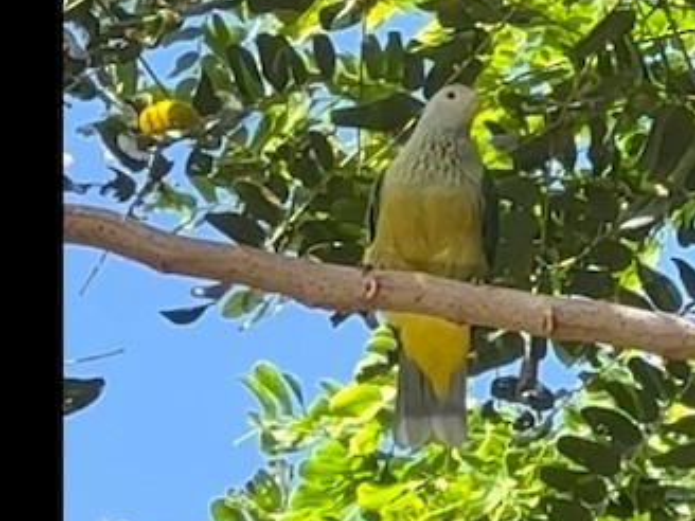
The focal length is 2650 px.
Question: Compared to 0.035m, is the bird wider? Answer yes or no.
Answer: Yes.

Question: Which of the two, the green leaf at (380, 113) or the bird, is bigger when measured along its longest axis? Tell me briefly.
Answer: bigger is the bird

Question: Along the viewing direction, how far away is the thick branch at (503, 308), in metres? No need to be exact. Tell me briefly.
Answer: Close to 1.5m.

